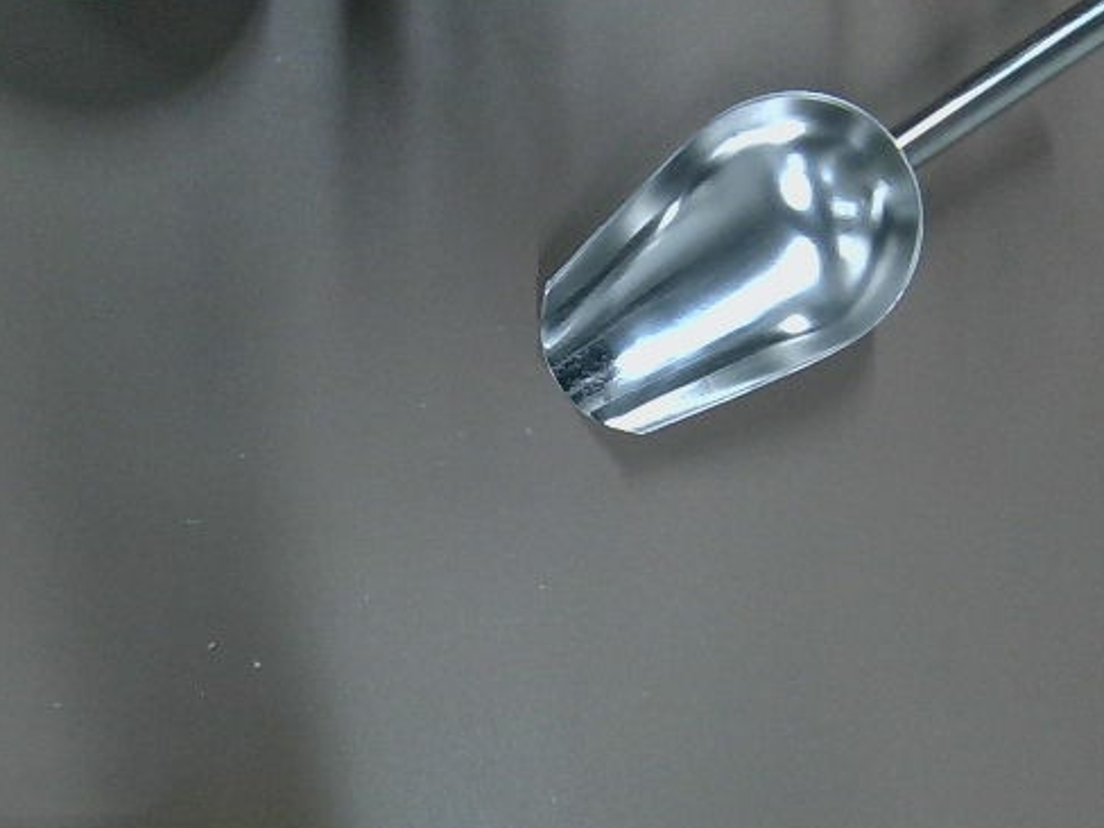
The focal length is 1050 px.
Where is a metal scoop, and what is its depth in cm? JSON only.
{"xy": [761, 252], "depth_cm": 39.6}
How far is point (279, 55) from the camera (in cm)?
41.2
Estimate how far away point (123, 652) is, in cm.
41.4
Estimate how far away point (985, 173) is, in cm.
42.7
